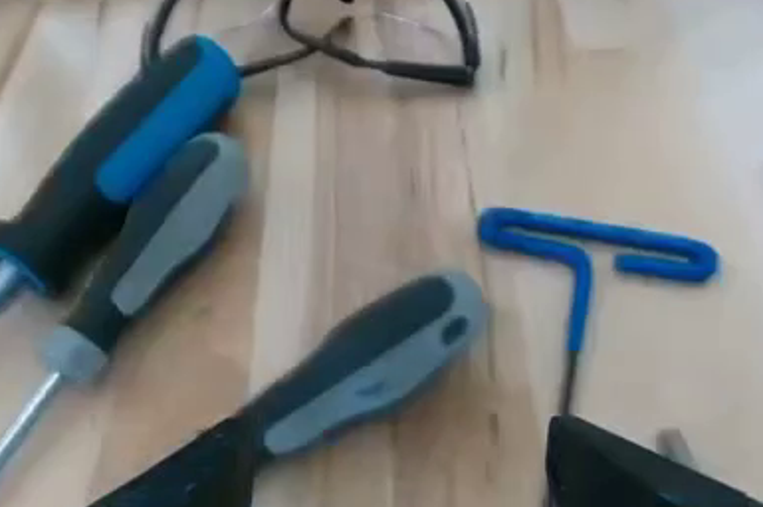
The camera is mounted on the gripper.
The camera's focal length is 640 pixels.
In top-left-origin pixel coordinates, would checking whether the y of the blue-and-black screwdriver near column 102, row 159 exceeds the y of the blue T-handle key near column 579, row 304 return true?
no
Which arrow key, right or left, moves a cursor on this image from the blue-and-black screwdriver near column 102, row 159 toward the grey-handled screwdriver near column 369, row 363?
right
When the wrist drifts right in the image from above the grey-handled screwdriver near column 369, row 363, is it going toward or away from the blue T-handle key near column 579, row 304?
toward
Suppose the blue T-handle key near column 579, row 304 is moved to where the blue-and-black screwdriver near column 102, row 159 now sits. Which way does it go in the image, left or right?
left
